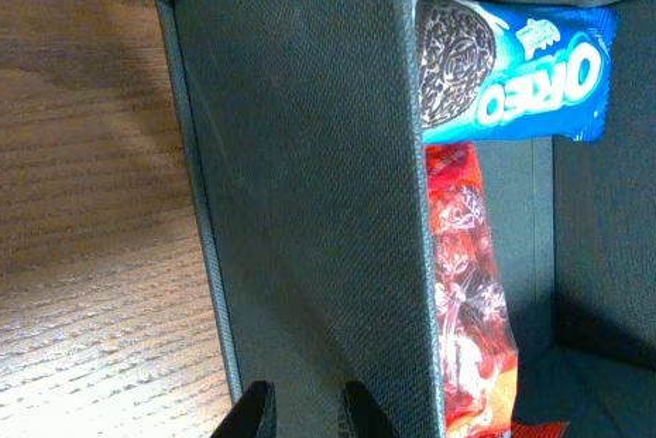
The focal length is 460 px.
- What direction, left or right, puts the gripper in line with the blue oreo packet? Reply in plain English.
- Right!
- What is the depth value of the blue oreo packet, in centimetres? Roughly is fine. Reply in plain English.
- Maybe 15 centimeters.
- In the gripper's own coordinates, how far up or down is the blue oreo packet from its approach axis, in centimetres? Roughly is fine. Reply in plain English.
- You need 6 centimeters up.
